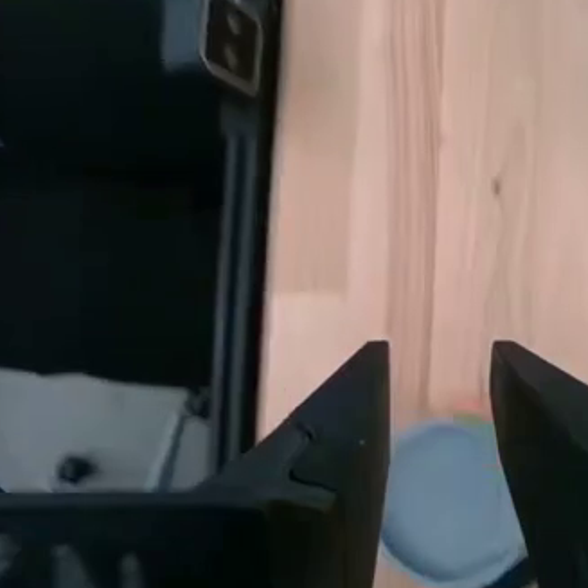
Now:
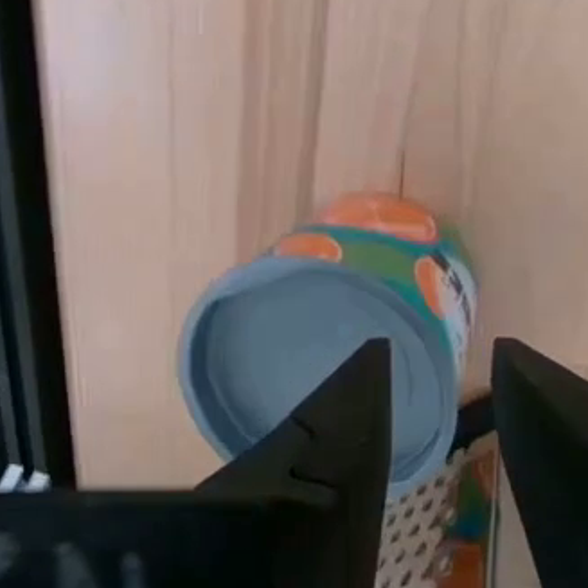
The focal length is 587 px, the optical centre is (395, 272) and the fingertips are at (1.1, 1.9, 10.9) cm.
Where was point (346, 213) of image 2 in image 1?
[450, 401]
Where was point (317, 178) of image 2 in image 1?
[431, 383]
